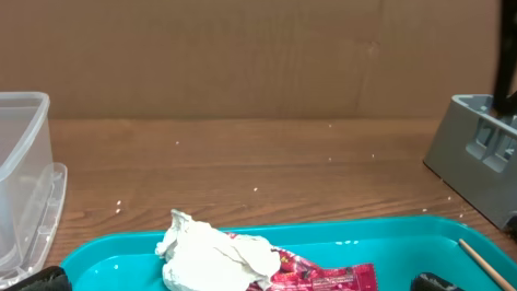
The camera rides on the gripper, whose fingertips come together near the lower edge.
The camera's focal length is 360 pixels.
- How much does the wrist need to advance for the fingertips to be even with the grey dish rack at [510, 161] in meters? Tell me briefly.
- That'd be 0.282 metres.
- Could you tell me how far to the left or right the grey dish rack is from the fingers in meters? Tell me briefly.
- For the grey dish rack: 0.300 metres right.
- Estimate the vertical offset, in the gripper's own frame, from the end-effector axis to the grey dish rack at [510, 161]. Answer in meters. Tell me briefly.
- Move 0.101 metres down.
